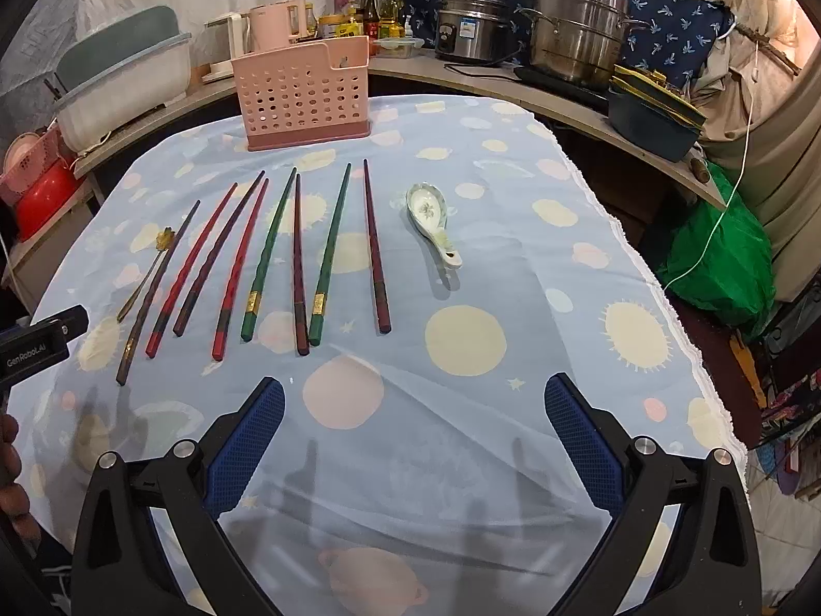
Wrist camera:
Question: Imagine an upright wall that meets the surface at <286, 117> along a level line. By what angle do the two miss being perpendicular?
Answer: 89°.

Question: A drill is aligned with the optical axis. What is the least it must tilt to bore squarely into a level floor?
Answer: 38°.

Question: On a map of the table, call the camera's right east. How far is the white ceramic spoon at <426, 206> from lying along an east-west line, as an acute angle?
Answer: 89°.

